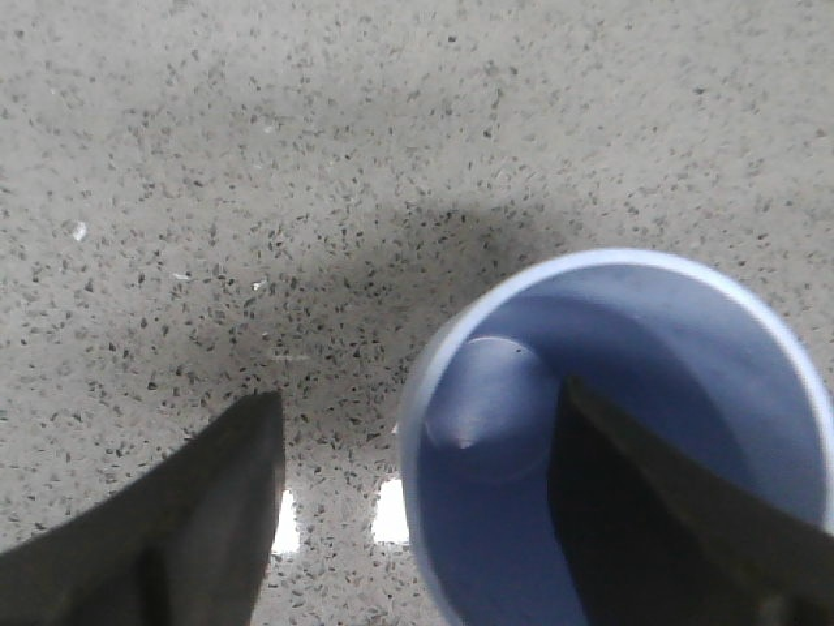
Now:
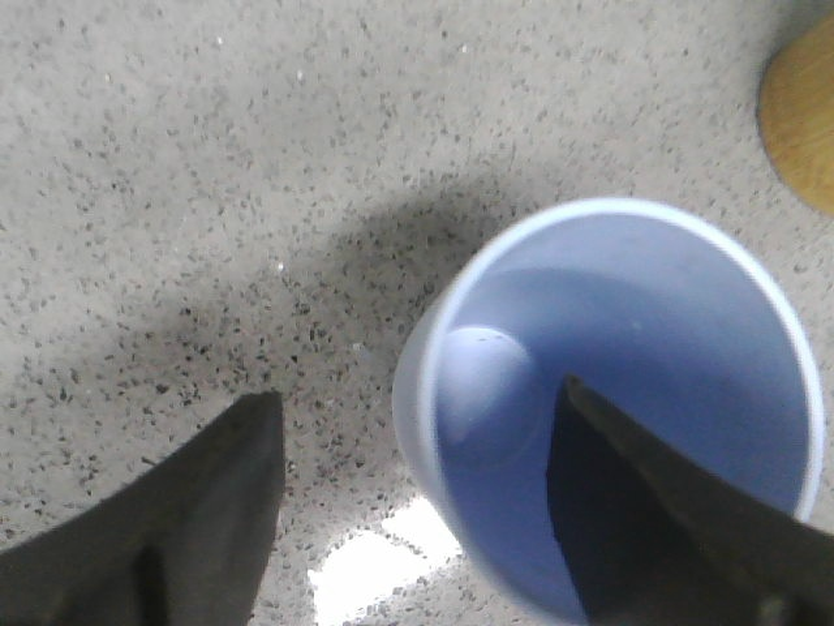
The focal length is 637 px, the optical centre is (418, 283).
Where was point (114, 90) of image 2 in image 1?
out of view
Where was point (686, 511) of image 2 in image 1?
on the gripper
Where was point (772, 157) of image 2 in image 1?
out of view
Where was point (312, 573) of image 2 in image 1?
out of view
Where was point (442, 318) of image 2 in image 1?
moved
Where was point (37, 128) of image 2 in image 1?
out of view
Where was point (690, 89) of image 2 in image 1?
out of view
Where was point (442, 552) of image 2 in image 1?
out of view
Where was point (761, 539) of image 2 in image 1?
on the gripper
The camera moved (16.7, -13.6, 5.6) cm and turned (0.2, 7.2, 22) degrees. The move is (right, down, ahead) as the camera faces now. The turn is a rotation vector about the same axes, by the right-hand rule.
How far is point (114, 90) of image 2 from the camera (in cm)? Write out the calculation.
In image 1: out of view, so can't triangulate
Depth ≈ 20.9 cm
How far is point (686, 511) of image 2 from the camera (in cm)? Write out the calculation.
In image 1: it moves with the camera, so can't triangulate
Depth ≈ 7.6 cm
